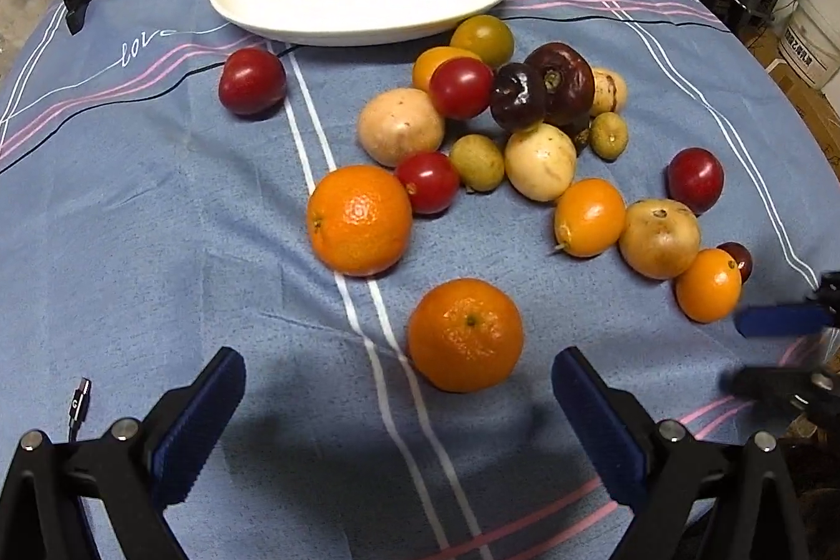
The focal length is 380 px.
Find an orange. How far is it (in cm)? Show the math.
Pixel: (464, 330)
Opposite edges: (407, 341), (523, 328)
Size in pixels = √((523 − 407)² + (341 − 328)²) = 117 px
True size ≈ 4.3 cm
Distance = focal length × true size ÷ size in pixels = 380 × 4.3 ÷ 117 = 14.0 cm
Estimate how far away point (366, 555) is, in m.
0.111
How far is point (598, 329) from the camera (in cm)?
15.7
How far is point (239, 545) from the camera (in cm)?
11.1
